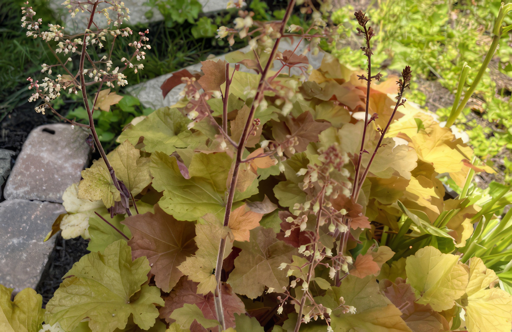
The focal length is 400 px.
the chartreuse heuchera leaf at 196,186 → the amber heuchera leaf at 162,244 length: 81 millimetres
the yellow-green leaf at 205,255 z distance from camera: 400 millimetres
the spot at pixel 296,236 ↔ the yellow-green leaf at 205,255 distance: 99 millimetres
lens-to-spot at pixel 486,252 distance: 591 millimetres
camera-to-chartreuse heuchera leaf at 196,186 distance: 502 millimetres
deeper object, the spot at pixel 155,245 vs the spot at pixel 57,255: The spot at pixel 57,255
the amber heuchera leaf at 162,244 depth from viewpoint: 484 millimetres
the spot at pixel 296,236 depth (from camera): 427 millimetres
